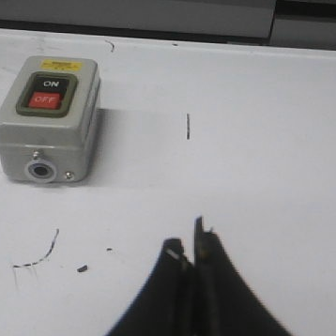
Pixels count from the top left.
please estimate depth for point (204,268)
9.4 cm
Quick one: the grey switch box located at (47,117) nearer the lens than point (248,296)? Write 1 for yes and 0 for no.
0
Find out if point (221,1) is farther than 30 cm from the camera
Write 1 for yes and 0 for no.
1
For this image, determine the depth of point (317,4).
49.3 cm
Camera distance of point (128,331)?
7.4 cm
